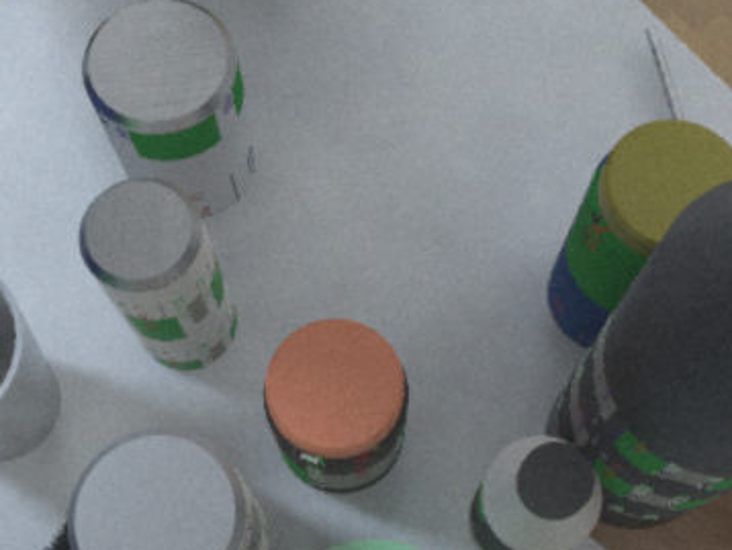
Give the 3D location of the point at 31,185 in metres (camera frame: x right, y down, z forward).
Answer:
(-0.189, -0.051, 0.619)

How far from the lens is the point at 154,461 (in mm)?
454

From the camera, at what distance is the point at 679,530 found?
0.55 meters

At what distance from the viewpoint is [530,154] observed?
62.4cm

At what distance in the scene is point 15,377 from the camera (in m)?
0.47

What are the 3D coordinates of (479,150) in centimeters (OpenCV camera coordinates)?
(6.5, -7.1, 62.5)

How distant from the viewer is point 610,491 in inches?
19.25

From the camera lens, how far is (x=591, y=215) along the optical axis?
0.47 metres

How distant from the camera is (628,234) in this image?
0.45 meters

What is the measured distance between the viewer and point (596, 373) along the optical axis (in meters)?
0.43

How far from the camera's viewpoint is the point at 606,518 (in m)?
0.54

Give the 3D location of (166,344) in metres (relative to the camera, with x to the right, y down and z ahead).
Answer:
(-0.097, 0.034, 0.531)
